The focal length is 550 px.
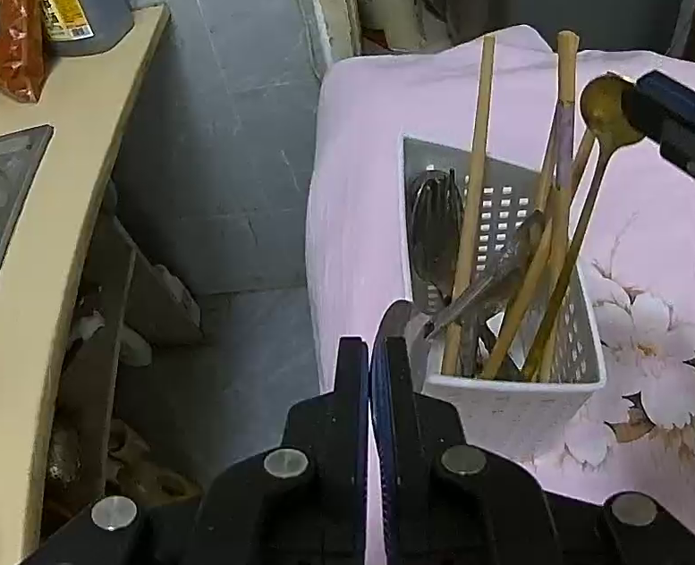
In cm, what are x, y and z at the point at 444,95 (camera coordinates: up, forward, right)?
(16.4, 46.1, 8.5)

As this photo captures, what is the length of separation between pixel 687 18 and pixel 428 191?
125.7 centimetres

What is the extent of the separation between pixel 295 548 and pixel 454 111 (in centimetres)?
43.1

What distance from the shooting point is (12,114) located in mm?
570

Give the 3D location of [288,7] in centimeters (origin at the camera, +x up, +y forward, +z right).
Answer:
(37.4, 68.5, -8.4)

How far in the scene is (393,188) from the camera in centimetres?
41.4

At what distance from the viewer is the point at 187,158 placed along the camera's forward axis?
2.971 ft

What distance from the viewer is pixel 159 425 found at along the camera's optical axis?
1.123 metres

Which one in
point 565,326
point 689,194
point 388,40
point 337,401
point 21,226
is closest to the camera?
point 337,401

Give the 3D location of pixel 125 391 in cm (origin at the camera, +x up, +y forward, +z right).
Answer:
(-25.8, 117.2, -50.3)

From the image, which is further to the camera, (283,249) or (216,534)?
(283,249)

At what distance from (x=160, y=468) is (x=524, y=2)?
1.230m

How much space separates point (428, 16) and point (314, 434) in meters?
1.846

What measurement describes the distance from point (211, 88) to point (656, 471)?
29.99 inches

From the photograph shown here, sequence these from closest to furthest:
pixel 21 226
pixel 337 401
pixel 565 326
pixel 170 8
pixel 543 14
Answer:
pixel 337 401
pixel 565 326
pixel 21 226
pixel 170 8
pixel 543 14

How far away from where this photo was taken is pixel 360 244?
1.309 feet

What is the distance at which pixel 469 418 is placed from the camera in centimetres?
21.9

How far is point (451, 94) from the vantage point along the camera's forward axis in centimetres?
45.9

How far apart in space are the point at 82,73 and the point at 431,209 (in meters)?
0.549

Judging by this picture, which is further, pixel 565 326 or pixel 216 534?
pixel 565 326

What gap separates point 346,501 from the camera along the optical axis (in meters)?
0.079

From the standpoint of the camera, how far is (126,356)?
3.717ft

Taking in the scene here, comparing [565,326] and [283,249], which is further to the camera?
[283,249]
